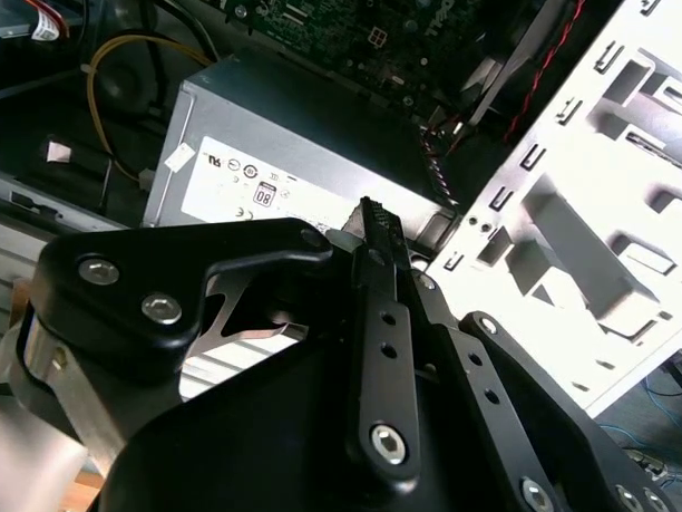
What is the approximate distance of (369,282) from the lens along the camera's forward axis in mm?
108

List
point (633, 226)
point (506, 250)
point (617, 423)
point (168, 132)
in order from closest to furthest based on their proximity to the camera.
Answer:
1. point (168, 132)
2. point (506, 250)
3. point (633, 226)
4. point (617, 423)

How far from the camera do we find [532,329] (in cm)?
45.4

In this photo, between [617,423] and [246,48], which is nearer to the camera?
[246,48]

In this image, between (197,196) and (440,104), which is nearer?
(197,196)

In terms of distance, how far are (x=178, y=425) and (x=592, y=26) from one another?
192 mm

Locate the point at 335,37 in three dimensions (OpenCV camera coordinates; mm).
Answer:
(-3, -150, 302)

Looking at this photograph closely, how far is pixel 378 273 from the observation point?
11.4 centimetres

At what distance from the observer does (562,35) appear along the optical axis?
0.167 metres

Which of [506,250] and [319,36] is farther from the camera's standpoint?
[506,250]

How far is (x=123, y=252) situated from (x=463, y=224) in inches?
6.15

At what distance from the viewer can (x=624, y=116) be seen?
332mm

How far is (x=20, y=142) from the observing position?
0.243 meters

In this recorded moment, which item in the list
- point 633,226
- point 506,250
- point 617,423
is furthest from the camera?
point 617,423

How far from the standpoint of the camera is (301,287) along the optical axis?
112 millimetres

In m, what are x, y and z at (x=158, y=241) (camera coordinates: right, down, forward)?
(-0.037, -0.003, 0.090)

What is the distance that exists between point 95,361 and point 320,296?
5.5 cm

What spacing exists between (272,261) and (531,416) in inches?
2.62

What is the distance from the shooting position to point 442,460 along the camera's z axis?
7.5cm

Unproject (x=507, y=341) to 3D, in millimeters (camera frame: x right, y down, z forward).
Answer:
(42, 22, 111)

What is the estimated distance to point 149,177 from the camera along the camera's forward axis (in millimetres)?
279

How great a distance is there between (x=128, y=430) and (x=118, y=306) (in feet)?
0.064

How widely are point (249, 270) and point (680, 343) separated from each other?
1.742 feet
